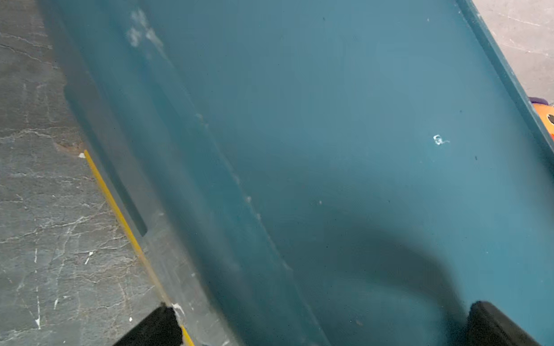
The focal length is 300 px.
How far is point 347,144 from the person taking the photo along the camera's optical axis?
0.321ft

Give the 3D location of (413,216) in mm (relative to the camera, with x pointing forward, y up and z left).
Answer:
(105, -15, -50)

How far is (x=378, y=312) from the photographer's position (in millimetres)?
95

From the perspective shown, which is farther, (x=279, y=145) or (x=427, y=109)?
(x=427, y=109)

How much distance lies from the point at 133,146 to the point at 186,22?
1.34 inches

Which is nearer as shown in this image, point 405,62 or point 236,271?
point 236,271

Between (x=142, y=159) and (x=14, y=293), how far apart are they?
229 mm

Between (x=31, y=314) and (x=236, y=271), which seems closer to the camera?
(x=236, y=271)

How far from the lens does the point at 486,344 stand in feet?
0.260

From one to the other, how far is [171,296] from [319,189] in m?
0.057

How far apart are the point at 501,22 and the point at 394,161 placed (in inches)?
21.19

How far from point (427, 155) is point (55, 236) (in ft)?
0.861

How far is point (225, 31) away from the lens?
0.287 ft

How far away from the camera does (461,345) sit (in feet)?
0.323

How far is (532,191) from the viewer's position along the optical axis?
0.465 ft

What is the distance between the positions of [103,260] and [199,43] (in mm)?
225

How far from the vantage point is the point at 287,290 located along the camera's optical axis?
0.070m

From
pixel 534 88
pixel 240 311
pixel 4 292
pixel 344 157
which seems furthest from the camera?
pixel 534 88

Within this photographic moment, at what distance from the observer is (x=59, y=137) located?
0.873 feet

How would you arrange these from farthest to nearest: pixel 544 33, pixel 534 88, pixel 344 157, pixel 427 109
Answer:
pixel 534 88 > pixel 544 33 > pixel 427 109 > pixel 344 157

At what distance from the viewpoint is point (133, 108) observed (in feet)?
0.229

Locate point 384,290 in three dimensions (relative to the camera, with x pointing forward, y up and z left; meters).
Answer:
(0.096, -0.036, -0.036)

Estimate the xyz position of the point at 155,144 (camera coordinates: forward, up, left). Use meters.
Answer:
(0.070, 0.006, 0.026)
